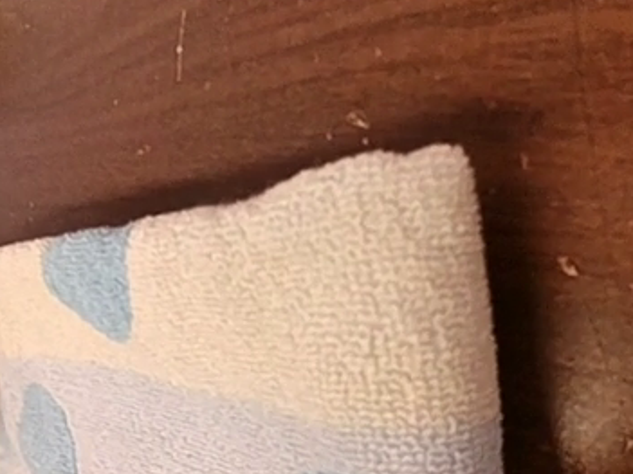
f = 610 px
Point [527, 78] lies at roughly 8.2 cm from the camera.
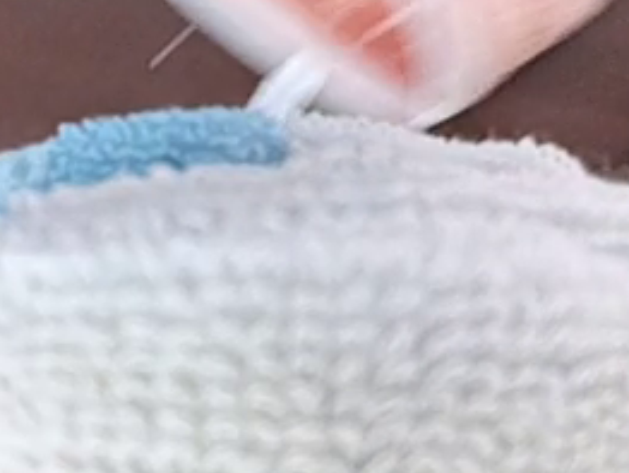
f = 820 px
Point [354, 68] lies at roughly 31.3 cm from the camera.
